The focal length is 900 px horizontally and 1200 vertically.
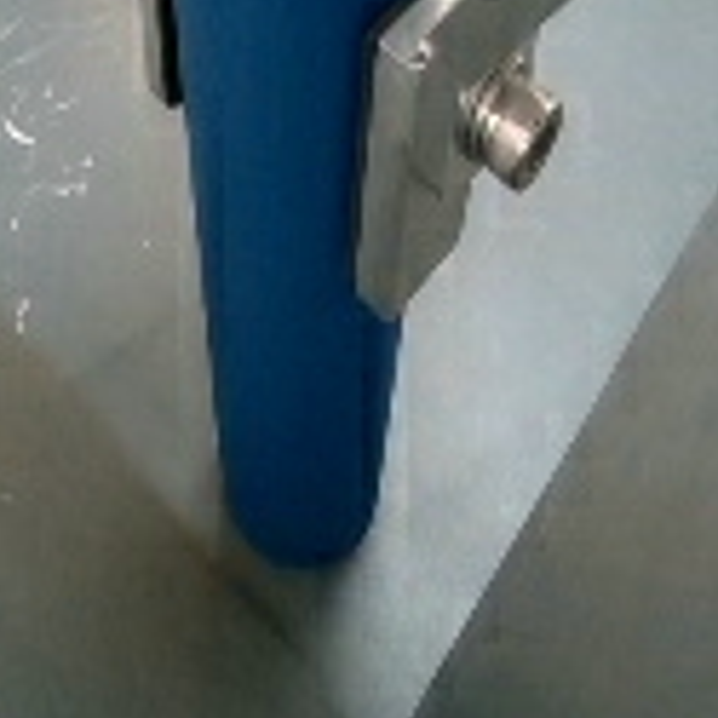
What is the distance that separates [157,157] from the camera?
268mm

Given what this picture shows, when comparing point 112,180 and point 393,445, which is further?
point 112,180

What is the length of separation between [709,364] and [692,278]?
0.034 metres

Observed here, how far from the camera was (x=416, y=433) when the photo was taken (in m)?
0.235

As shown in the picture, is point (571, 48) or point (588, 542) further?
point (571, 48)

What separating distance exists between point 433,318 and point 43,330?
0.108 meters

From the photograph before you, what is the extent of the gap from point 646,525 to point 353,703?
0.228ft

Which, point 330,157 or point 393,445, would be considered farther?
point 393,445

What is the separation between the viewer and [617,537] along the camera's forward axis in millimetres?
193

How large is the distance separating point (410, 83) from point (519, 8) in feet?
0.049

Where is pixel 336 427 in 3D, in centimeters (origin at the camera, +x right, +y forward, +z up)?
(-0.5, 17.7, -1.0)

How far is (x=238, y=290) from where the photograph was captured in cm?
15.0

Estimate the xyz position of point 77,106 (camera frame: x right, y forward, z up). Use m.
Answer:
(-0.089, 0.275, 0.060)

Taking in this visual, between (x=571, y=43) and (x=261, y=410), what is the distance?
17.6cm

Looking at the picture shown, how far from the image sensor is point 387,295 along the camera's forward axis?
13.6cm

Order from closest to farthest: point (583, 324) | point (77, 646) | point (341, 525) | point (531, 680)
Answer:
point (77, 646)
point (531, 680)
point (341, 525)
point (583, 324)

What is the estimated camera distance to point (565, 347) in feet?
0.817

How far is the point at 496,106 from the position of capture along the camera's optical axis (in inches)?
4.47

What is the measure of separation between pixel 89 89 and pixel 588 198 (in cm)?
15.6

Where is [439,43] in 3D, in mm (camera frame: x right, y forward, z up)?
(10, 110, 29)

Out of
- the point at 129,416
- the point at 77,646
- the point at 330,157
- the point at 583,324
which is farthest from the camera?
the point at 583,324

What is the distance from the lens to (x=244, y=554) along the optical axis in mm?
218

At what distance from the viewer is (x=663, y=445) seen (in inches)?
8.05
